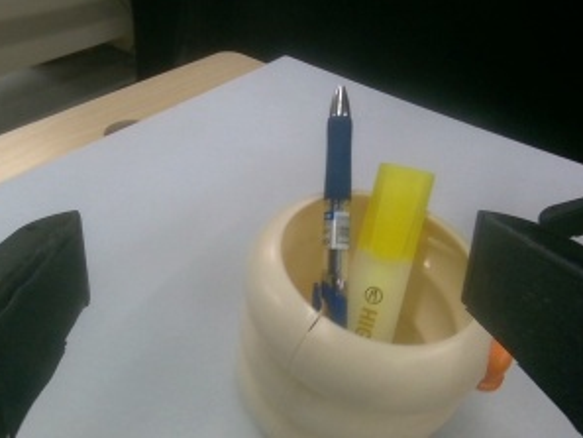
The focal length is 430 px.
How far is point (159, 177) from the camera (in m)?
0.358
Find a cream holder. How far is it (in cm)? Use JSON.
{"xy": [334, 383], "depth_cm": 14.8}
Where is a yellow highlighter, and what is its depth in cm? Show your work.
Pixel: (397, 207)
Edges: (359, 244), (414, 258)
Span in pixels = sqrt((414 - 359)^2 + (258 - 244)^2) = 57 px
Actual span ≈ 2.3 cm
Distance from the camera = focal length * actual span / span in pixels = 430 * 2.3 / 57 = 17.4 cm
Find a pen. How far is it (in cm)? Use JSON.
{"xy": [328, 291], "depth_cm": 18.4}
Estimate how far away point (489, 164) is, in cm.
40.0
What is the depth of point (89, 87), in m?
1.904
